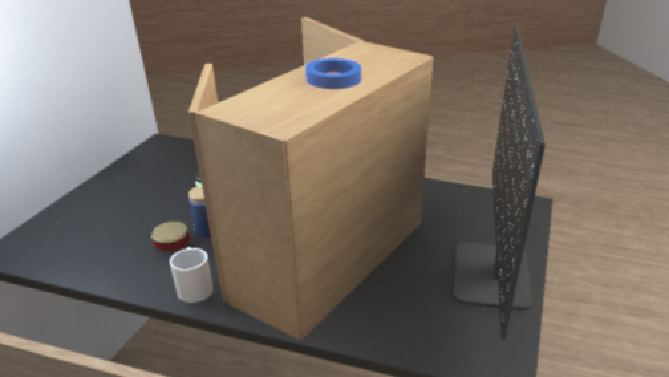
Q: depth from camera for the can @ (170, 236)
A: Maybe 1.38 meters.
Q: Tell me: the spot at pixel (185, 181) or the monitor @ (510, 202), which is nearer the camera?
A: Pretty sure it's the monitor @ (510, 202).
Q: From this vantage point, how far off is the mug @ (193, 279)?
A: The camera is 1.20 meters from the mug @ (193, 279).
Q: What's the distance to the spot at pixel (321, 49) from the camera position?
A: I'd estimate 1.49 meters.
